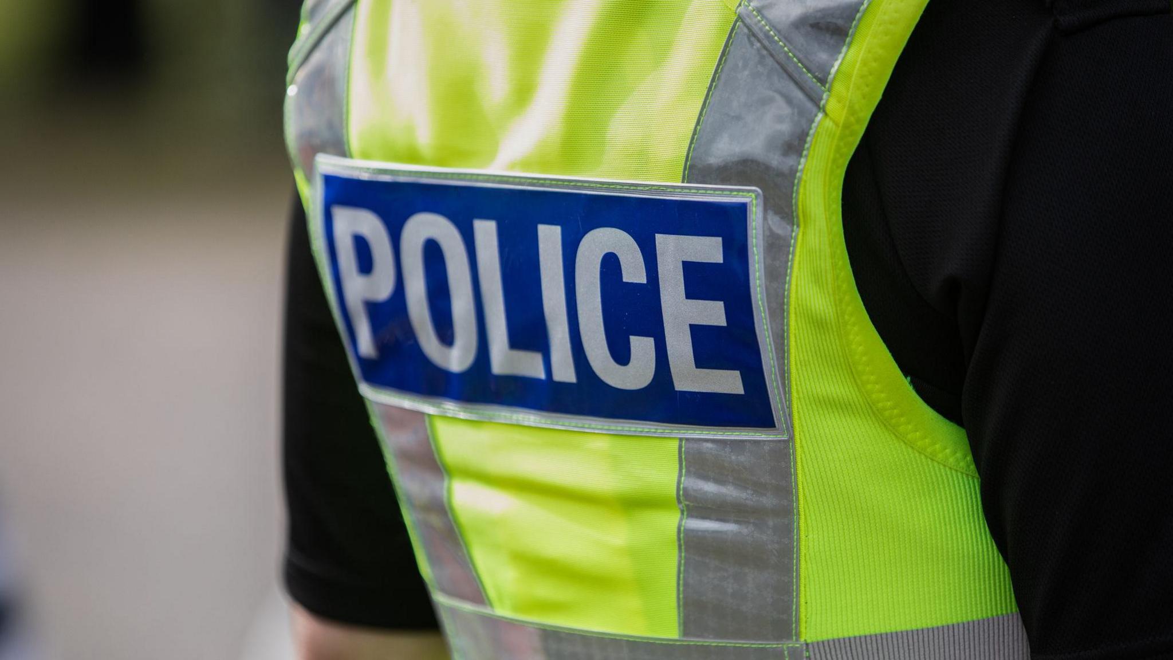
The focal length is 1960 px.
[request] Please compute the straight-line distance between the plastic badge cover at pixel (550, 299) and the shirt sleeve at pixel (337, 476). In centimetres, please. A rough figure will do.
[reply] 26
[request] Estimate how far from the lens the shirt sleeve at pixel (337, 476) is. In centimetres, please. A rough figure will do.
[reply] 115
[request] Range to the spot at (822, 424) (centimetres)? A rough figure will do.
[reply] 90
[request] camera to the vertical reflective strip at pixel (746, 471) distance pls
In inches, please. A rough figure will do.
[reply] 36
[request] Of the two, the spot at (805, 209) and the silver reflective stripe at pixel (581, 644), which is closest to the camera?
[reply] spot at (805, 209)
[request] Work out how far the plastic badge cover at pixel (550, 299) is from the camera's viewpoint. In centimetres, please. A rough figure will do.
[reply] 94
